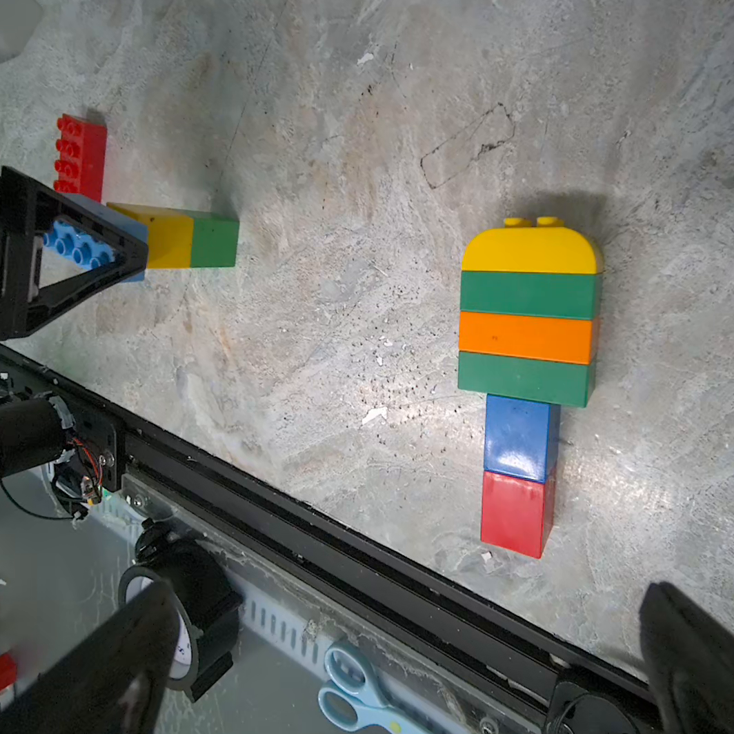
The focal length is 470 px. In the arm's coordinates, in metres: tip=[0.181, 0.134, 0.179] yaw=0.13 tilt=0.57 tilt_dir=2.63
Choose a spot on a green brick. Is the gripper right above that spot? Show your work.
Green brick: pixel (526, 379)
Going straight down, the gripper lands at: (545, 421)
Error right in the image: about -0.010 m
Error up in the image: about 0.018 m
Image right, in the arm's axes = (cos(yaw), sin(yaw)) = (cos(0.13), sin(0.13)) = (0.992, 0.130)
Image up, in the arm's axes = (-sin(yaw), cos(yaw)) = (-0.130, 0.992)
Move = error right * image right + error up * image up = -0.010 * (0.992, 0.130) + 0.018 * (-0.130, 0.992) = (-0.012, 0.017) m
Target = tip + move = (0.181, 0.134) + (-0.012, 0.017) = (0.169, 0.151) m
Length of the move = sqrt((-0.012)^2 + 0.017^2) = 0.021 m
Lined up (within 0.02 m)? 0.021 >= 0.02, so no
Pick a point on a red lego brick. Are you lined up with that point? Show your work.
Red lego brick: pixel (517, 502)
Going straight down, the gripper lands at: (545, 421)
Error right in the image: about -0.013 m
Error up in the image: about -0.042 m
Image right, in the arm's axes = (cos(yaw), sin(yaw)) = (cos(0.13), sin(0.13)) = (0.992, 0.130)
Image up, in the arm's axes = (-sin(yaw), cos(yaw)) = (-0.130, 0.992)
Move = error right * image right + error up * image up = -0.013 * (0.992, 0.130) + (-0.042) * (-0.130, 0.992) = (-0.007, -0.043) m
Target = tip + move = (0.181, 0.134) + (-0.007, -0.043) = (0.174, 0.091) m
Length of the move = sqrt((-0.007)^2 + (-0.043)^2) = 0.044 m
Lined up (within 0.02 m)? 0.044 >= 0.02, so no
